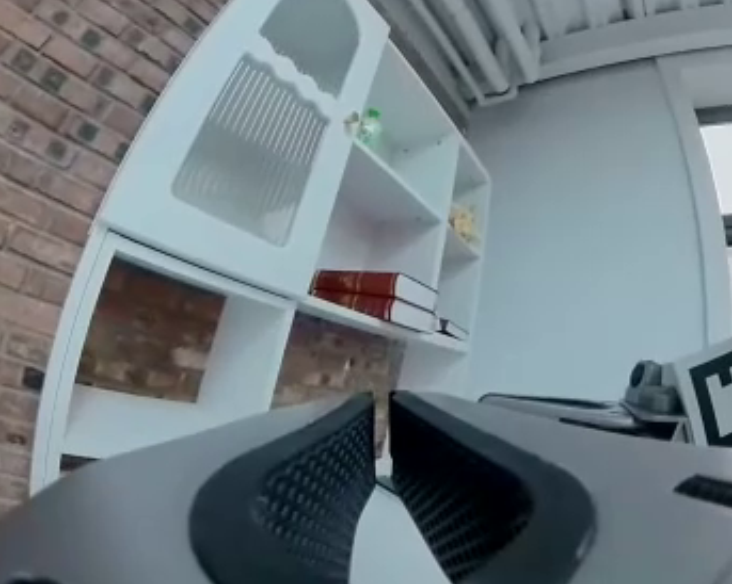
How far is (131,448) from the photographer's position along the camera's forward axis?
34.3 cm

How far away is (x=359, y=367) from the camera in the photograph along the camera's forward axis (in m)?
1.08

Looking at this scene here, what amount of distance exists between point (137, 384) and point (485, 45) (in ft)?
5.54

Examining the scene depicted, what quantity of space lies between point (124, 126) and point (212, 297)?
40.9cm

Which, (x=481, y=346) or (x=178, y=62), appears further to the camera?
(x=481, y=346)

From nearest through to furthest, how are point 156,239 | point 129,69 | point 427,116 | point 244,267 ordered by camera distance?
point 156,239 < point 244,267 < point 129,69 < point 427,116

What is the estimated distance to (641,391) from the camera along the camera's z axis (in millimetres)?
188

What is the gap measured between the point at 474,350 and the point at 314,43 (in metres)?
1.22

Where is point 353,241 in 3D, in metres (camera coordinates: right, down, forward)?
(-0.038, -0.145, 0.925)

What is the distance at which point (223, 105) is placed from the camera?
1.206ft

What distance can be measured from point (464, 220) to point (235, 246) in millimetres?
674

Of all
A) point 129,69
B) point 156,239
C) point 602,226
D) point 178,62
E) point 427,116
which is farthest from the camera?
point 602,226

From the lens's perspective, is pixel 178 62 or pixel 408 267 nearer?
pixel 178 62

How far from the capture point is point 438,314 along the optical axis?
1.09m

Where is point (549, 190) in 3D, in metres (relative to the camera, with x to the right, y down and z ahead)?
(0.817, -0.429, 1.260)

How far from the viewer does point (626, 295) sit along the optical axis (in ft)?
3.23

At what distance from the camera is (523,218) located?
1.31 metres

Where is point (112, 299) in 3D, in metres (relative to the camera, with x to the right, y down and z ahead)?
(-0.488, 0.030, 0.536)

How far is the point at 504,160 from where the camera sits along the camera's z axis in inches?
56.74

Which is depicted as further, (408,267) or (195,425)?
(408,267)

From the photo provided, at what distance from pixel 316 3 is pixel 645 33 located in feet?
5.43

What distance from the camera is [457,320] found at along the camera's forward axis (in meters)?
1.05

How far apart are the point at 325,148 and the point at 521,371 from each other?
42.78 inches
